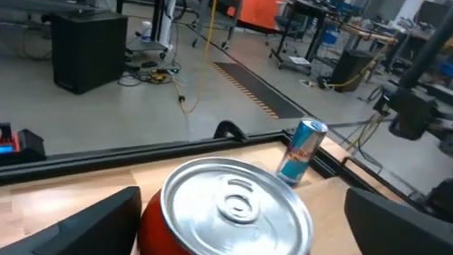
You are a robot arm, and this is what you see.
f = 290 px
fingertips to the can @ x=226, y=232:
2 centimeters
